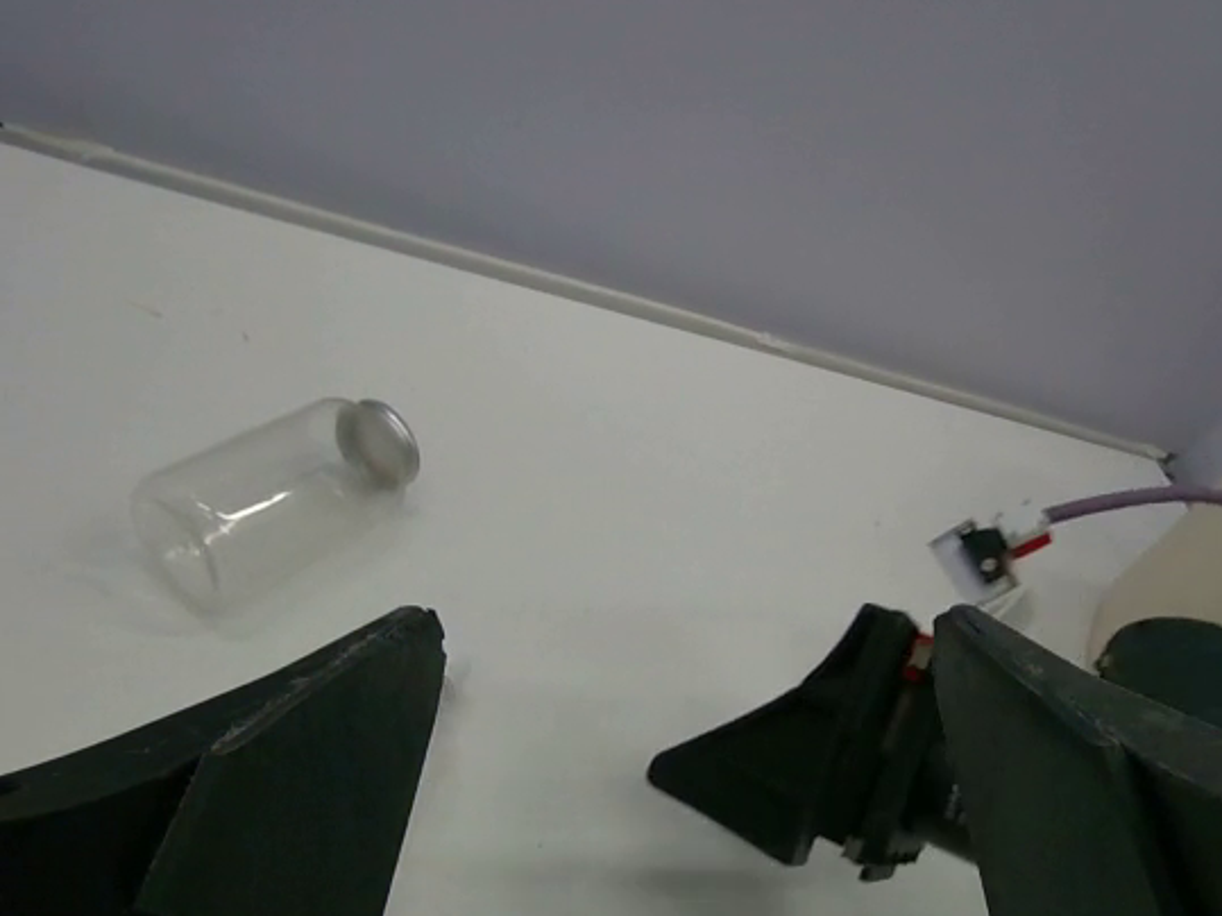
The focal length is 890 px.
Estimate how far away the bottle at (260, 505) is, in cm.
42.4
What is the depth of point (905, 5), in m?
0.638
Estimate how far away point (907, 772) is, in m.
0.331
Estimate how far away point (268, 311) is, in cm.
57.4
